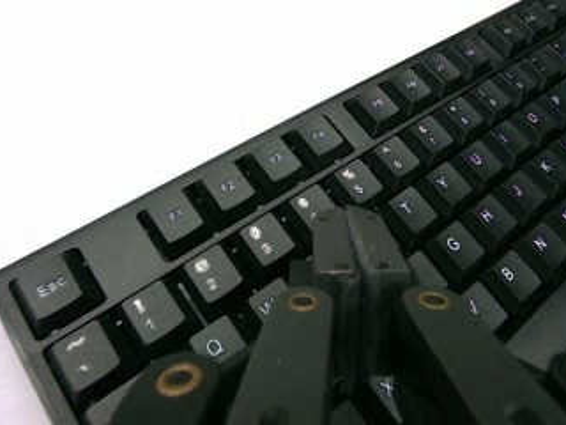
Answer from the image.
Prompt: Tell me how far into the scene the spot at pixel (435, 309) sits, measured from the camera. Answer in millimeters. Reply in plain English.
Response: Approximately 65 millimeters.

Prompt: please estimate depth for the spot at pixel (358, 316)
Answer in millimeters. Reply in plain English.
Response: Somewhere near 79 millimeters.

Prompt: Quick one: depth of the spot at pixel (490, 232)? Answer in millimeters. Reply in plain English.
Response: Estimated at 128 millimeters.

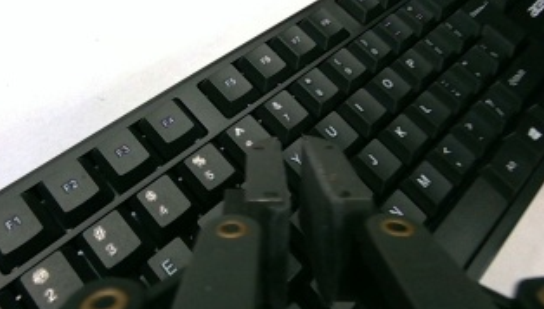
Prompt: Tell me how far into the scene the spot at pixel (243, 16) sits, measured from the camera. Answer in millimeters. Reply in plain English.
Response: Approximately 194 millimeters.

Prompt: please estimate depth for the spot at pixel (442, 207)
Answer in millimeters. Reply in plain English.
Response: Somewhere near 147 millimeters.

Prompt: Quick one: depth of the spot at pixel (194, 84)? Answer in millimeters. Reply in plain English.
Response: Estimated at 145 millimeters.

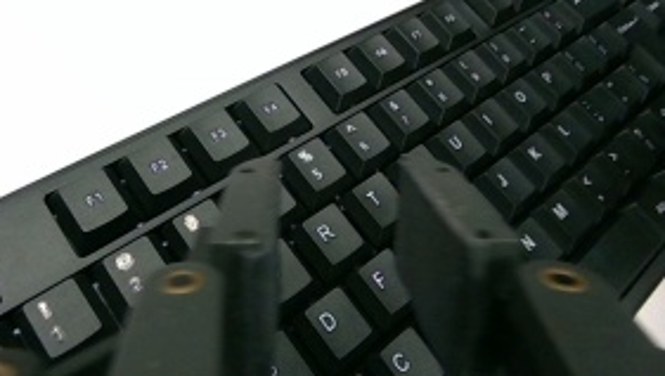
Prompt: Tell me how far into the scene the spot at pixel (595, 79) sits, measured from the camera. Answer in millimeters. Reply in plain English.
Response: Approximately 209 millimeters.

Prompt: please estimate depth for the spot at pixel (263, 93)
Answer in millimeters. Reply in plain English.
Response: Somewhere near 154 millimeters.

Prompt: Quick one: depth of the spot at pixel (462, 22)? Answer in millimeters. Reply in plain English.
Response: Estimated at 196 millimeters.

